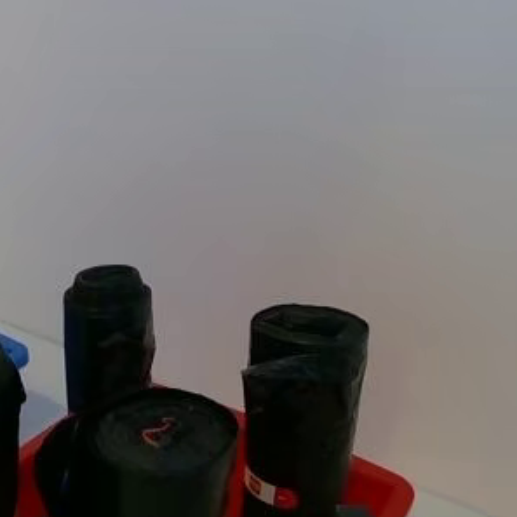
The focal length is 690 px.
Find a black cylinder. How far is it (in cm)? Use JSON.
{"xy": [108, 319], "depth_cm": 30.3}
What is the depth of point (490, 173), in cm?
35.7
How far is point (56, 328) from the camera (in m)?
0.587
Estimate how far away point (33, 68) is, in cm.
50.1
